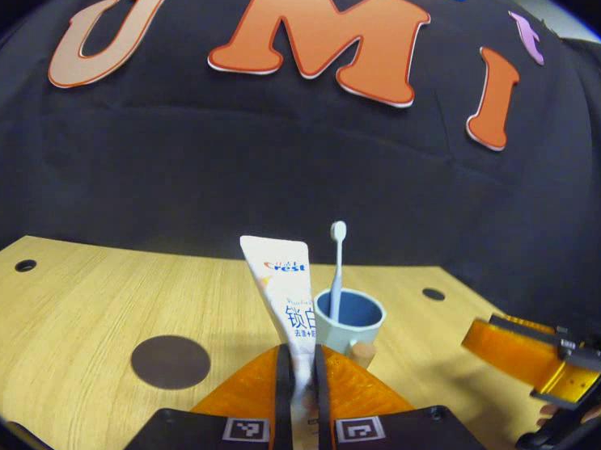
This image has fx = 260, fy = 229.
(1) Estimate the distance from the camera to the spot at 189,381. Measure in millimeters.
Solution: I'd estimate 225 mm.
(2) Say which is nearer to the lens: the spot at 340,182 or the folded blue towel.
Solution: No folded blue towel in view, so I can't say.
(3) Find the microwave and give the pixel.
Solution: I don't see any microwave in this image.
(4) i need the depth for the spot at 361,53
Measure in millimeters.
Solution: I'd estimate 364 mm.
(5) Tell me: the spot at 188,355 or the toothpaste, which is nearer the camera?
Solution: Looks like the toothpaste.
